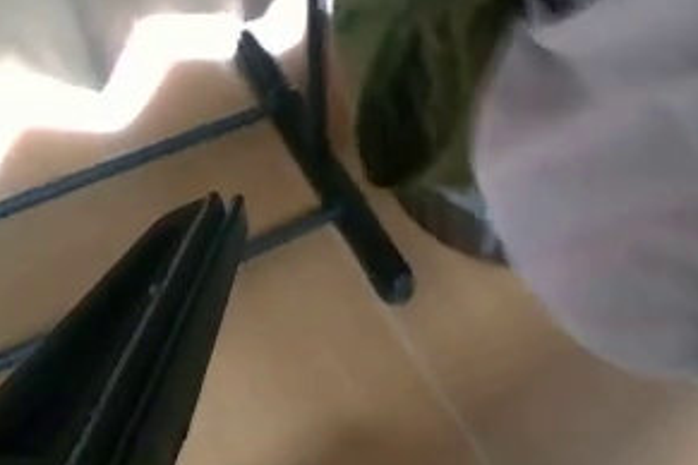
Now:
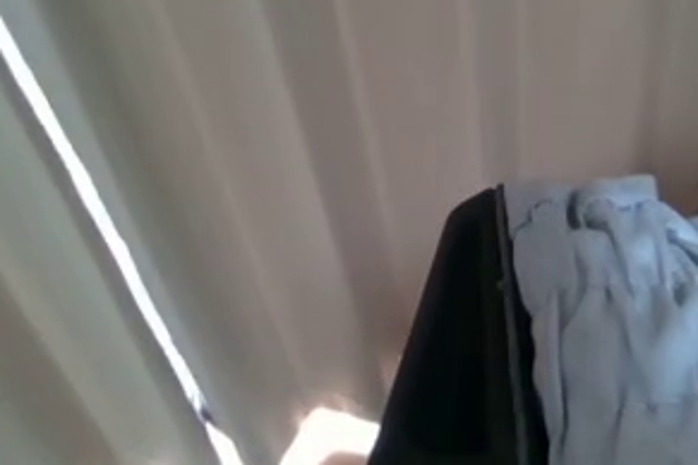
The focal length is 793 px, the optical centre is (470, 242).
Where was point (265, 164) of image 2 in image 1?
out of view
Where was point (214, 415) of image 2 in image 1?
out of view
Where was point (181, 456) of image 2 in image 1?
out of view
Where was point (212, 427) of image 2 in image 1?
out of view
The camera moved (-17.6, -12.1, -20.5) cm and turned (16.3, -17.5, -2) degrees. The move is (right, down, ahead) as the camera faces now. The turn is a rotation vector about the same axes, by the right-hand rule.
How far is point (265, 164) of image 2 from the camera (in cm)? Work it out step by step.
Match in image 1: out of view, so can't triangulate
Depth ≈ 83.4 cm
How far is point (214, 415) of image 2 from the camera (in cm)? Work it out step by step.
Match in image 1: out of view, so can't triangulate
Depth ≈ 102.1 cm
